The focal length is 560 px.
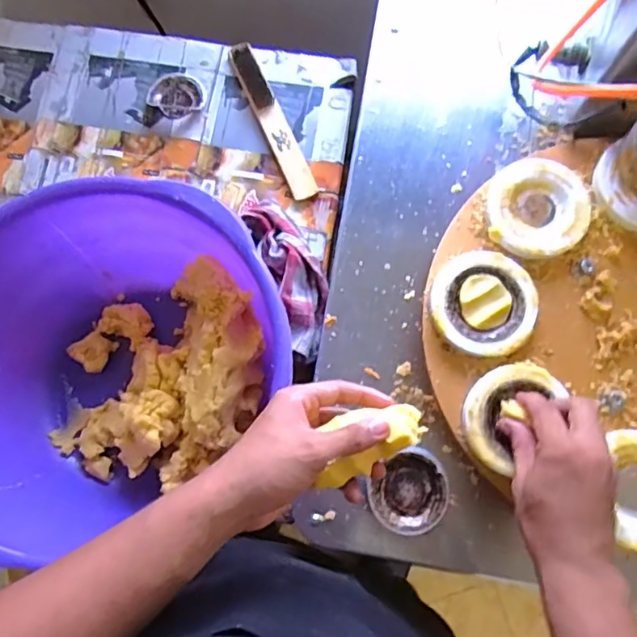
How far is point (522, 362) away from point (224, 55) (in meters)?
0.527

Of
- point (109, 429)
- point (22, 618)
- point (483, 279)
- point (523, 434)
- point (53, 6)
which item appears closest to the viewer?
point (22, 618)

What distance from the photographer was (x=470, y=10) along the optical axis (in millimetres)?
662

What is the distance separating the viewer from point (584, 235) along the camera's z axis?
1.815ft

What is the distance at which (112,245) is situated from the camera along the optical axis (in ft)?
2.014

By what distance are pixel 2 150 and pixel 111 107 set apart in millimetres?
145

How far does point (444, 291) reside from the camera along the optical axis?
538 mm

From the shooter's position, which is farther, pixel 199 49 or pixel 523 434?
pixel 199 49

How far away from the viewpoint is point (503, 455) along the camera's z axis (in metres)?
0.505

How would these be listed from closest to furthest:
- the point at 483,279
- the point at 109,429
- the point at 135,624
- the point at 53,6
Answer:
the point at 135,624, the point at 483,279, the point at 109,429, the point at 53,6

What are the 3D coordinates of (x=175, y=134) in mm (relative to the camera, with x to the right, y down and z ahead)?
(-179, -231, 706)

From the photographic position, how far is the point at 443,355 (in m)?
0.541

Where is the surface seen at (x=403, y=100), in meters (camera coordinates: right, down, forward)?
(0.098, -0.252, 0.650)

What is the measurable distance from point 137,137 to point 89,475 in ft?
1.357

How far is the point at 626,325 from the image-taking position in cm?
53.8

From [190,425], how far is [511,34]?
56.9 centimetres

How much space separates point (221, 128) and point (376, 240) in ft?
0.856

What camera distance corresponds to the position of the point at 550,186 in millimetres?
559

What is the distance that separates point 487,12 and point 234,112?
0.325m

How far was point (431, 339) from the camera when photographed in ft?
1.784

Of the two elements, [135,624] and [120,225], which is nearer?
[135,624]

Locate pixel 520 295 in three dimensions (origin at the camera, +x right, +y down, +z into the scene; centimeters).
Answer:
(19.3, -2.2, 53.5)

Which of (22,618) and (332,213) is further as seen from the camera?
(332,213)
